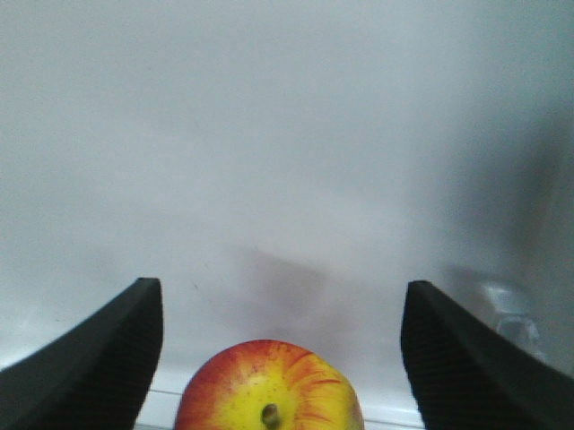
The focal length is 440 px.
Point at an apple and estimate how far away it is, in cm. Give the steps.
Position in the image: (268, 394)
Edges: (188, 384), (350, 384)
Apparent span = 350 − 188 = 162 px
Actual span ≈ 6.4 cm
Distance from the camera = focal length × actual span ÷ apparent span = 440 × 6.4 ÷ 162 = 17.4 cm
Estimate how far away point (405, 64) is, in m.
0.167
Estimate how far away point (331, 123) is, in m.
0.177
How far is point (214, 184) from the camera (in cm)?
19.0
